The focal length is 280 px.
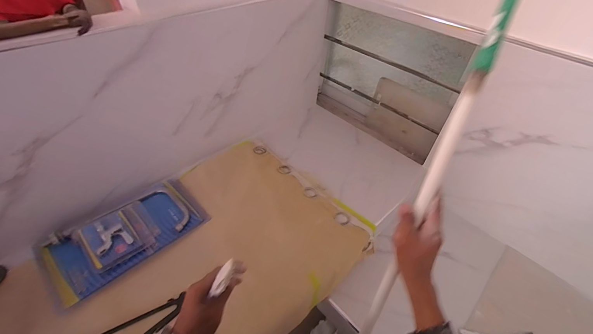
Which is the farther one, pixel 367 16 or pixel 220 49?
pixel 367 16

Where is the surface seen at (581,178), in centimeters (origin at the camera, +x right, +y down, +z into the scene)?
(77.1, 3.0, 75.4)

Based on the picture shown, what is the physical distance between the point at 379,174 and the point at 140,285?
33.42 inches

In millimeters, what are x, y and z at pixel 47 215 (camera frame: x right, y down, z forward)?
(-698, 136, 780)

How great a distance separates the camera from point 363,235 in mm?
873

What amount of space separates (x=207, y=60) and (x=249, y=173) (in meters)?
0.394

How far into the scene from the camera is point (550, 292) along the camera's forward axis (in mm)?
891

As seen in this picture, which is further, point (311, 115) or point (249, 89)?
point (311, 115)

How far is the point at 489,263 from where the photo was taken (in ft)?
3.115

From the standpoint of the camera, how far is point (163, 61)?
0.767 metres

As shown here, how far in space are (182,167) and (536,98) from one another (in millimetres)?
1145

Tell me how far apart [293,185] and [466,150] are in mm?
630

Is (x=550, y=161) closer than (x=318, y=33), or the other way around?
(x=550, y=161)

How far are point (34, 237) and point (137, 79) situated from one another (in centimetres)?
53.3

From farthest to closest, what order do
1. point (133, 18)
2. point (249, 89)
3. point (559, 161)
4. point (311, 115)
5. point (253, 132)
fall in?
point (311, 115) > point (253, 132) > point (249, 89) > point (559, 161) > point (133, 18)

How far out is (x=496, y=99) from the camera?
869 millimetres

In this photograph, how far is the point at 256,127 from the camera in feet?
3.953

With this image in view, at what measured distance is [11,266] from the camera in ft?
2.519

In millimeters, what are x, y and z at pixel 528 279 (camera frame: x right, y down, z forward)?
(777, 378, 933)

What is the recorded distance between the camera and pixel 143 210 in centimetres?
86.4

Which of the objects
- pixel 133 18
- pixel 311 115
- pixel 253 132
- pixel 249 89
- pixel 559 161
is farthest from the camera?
pixel 311 115

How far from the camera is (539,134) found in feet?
2.648

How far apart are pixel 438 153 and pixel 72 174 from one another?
910 mm
